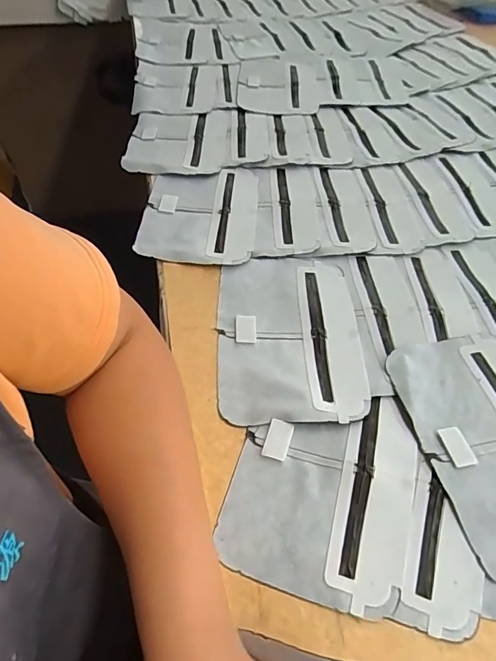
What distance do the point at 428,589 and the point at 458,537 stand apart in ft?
0.140

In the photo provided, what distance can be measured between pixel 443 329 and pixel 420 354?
0.145 ft

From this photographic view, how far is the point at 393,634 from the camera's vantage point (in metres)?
0.275

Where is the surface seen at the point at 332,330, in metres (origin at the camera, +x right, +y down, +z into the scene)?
(0.081, 0.000, 0.416)

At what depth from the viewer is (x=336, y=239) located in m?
0.488

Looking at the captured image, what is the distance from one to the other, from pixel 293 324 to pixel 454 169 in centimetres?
35.5

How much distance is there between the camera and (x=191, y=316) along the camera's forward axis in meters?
0.416

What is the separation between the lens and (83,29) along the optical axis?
1075 mm

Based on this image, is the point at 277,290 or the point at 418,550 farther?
the point at 277,290

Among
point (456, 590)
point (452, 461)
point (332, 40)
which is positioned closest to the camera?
point (456, 590)

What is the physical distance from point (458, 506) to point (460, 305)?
0.202m

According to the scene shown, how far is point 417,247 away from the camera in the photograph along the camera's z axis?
1.638 feet

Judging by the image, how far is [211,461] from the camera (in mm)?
334

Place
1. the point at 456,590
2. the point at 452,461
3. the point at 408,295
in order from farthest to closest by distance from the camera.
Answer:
the point at 408,295, the point at 452,461, the point at 456,590

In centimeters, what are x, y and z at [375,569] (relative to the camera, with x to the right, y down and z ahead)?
(8.5, 15.9, 29.3)

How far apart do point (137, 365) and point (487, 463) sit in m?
0.275

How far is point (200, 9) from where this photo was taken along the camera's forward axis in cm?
91.2

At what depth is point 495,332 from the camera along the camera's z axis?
419 mm

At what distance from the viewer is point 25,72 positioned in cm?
106.3

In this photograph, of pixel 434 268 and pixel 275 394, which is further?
pixel 434 268

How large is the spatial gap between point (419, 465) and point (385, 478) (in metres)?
0.031

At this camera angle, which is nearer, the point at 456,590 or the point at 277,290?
the point at 456,590

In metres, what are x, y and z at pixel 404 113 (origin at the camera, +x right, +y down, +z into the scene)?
(0.243, -0.336, 0.680)
